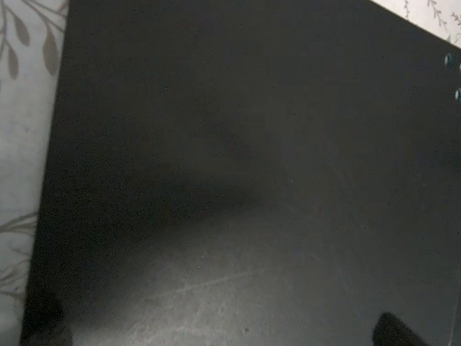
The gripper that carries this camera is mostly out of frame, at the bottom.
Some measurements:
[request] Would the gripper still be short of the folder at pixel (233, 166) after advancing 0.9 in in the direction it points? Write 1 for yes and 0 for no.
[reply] 1
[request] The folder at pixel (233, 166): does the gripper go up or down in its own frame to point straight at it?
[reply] up
